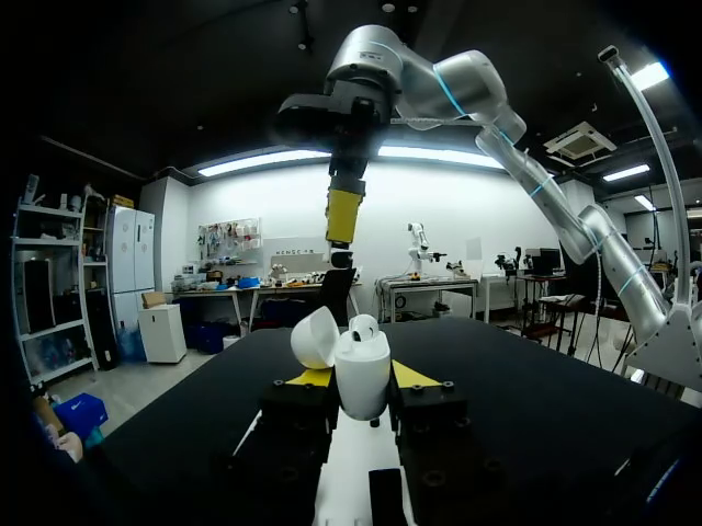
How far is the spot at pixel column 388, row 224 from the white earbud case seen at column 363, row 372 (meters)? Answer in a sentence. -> The distance separating the spot at pixel column 388, row 224 and the white earbud case seen at column 363, row 372 is roughly 3.2m.
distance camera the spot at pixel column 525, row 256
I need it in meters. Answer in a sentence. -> Along the camera's viewing axis, the spot at pixel column 525, row 256 is 2.8m out.
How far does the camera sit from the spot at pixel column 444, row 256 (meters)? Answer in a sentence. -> The distance from the camera to the spot at pixel column 444, row 256 is 2.8m.
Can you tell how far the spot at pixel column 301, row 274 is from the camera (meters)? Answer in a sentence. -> The spot at pixel column 301, row 274 is at a depth of 3.0m.
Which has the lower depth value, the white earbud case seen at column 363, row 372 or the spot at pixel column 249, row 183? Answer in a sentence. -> Of the white earbud case seen at column 363, row 372 and the spot at pixel column 249, row 183, the one in front from the camera's view is the white earbud case seen at column 363, row 372.
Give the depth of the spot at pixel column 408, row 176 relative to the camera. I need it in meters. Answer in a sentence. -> In this image, the depth of the spot at pixel column 408, row 176 is roughly 3.2m.
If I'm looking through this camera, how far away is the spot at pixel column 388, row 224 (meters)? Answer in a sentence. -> In this image, the depth of the spot at pixel column 388, row 224 is roughly 3.1m.
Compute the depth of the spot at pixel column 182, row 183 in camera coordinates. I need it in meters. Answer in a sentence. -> The spot at pixel column 182, row 183 is at a depth of 2.7m.
